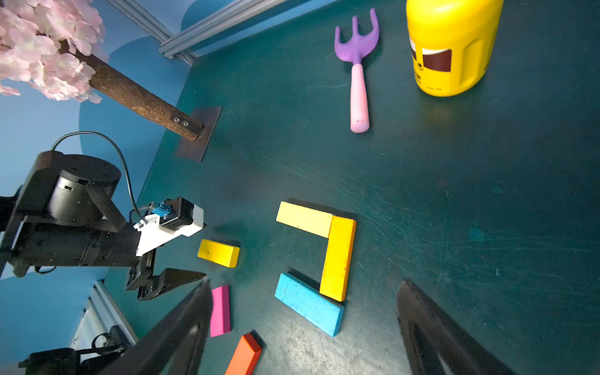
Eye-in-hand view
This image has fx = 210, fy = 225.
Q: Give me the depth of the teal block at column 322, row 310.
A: 0.247 m
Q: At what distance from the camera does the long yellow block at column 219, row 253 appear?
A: 0.366 m
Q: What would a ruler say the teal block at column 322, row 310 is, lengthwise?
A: 0.091 m
